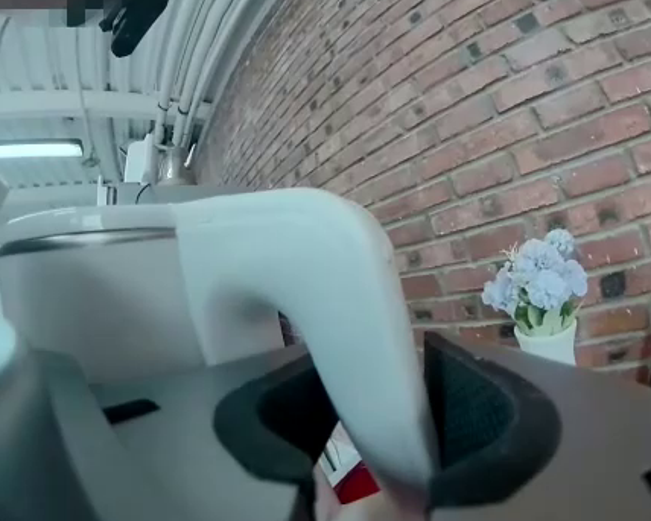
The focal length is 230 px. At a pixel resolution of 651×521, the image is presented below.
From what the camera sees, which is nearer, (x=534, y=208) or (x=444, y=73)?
(x=534, y=208)

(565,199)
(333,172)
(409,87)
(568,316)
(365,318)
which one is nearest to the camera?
(365,318)

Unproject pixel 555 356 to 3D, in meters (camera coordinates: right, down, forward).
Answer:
(0.251, 0.124, 0.174)

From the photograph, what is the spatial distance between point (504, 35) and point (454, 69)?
115 mm

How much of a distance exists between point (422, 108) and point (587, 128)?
304 millimetres

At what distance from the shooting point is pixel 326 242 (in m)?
0.070

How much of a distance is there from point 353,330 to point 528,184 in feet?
1.236

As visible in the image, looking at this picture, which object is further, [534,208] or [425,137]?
[425,137]

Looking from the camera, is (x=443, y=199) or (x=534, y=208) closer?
(x=534, y=208)

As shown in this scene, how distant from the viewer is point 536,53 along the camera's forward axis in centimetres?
17.3

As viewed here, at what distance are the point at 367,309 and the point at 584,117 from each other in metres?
0.420

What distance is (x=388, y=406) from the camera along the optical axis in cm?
7.0

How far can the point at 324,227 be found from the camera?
0.230 ft

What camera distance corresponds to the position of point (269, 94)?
84.0 centimetres

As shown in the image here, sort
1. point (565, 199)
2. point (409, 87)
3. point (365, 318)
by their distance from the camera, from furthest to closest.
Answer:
point (409, 87)
point (565, 199)
point (365, 318)

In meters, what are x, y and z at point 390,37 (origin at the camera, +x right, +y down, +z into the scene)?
(0.120, -0.522, 0.374)

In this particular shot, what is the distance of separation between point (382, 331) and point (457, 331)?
0.431m

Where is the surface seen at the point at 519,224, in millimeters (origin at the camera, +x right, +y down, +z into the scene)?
(304, -51, 277)

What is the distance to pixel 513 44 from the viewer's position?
0.195 metres

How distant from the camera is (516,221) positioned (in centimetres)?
28.0

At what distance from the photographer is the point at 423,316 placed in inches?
18.20

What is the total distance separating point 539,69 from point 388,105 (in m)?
0.314

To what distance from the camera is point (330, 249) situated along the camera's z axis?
69mm
